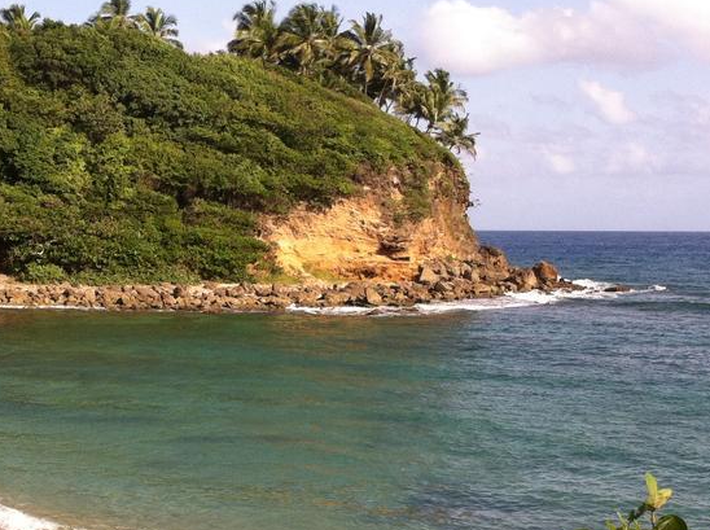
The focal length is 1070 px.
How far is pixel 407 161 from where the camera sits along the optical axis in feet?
207

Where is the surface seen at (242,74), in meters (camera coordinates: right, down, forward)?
(-6.94, -11.56, 66.71)

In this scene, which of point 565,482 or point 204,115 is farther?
point 204,115

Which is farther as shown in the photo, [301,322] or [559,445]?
[301,322]

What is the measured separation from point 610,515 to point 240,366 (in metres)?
18.5

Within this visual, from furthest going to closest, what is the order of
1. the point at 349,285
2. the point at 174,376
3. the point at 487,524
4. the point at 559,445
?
the point at 349,285 > the point at 174,376 > the point at 559,445 > the point at 487,524

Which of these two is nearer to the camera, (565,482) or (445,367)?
(565,482)

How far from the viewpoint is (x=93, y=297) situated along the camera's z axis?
171ft

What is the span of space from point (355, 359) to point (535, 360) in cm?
727

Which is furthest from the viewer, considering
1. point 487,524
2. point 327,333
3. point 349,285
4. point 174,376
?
point 349,285

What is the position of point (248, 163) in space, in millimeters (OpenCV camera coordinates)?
(-5953, -5524, 59651)

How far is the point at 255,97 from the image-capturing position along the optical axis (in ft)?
212

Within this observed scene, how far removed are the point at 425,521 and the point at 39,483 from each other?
24.9ft

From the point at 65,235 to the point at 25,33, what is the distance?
17.0 m

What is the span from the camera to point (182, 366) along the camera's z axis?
118ft

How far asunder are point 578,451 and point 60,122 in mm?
42853

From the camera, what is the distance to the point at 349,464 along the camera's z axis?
23.4 metres

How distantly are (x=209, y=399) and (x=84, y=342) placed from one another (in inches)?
464

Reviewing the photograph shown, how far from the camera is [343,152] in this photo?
201ft

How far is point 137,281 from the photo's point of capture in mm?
55276

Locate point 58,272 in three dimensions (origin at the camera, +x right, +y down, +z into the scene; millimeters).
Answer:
(-15274, 364, 54331)

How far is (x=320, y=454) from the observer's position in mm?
24326

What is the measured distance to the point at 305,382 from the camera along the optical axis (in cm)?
3373
